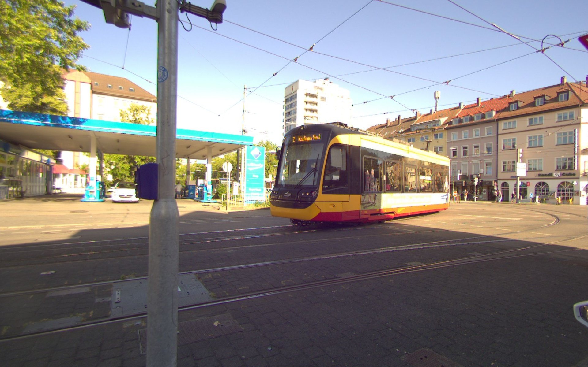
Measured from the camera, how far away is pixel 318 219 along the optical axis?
9482mm

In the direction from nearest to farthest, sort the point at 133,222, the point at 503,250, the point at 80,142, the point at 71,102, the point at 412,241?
the point at 503,250 → the point at 412,241 → the point at 133,222 → the point at 80,142 → the point at 71,102

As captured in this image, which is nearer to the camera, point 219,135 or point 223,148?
point 219,135

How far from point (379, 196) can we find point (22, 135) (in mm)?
26685

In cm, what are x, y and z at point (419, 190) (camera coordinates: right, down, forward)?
(604, 25, 1476)

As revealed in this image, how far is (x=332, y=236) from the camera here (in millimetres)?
8261

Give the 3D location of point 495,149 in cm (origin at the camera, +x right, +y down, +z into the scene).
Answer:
(3627, -633, 5486)

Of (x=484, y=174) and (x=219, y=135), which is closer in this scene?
(x=219, y=135)

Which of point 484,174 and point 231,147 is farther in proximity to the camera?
point 484,174

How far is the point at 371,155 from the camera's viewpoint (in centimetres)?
1096

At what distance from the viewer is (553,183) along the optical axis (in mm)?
50845

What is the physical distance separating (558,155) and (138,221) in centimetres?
5923

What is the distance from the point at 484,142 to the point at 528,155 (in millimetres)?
7738

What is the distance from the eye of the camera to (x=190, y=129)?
21835mm

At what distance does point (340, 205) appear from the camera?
967 cm

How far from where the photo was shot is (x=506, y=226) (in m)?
11.0

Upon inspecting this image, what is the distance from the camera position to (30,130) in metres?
20.5

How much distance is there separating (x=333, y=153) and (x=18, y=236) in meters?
8.83

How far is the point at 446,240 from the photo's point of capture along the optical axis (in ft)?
26.0

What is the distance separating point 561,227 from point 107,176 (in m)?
61.8

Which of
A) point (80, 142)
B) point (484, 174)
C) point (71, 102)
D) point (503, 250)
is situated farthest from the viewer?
point (484, 174)

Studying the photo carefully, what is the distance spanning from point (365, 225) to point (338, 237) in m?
2.94

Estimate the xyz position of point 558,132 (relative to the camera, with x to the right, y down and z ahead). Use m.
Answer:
(41.01, -7.97, 47.18)
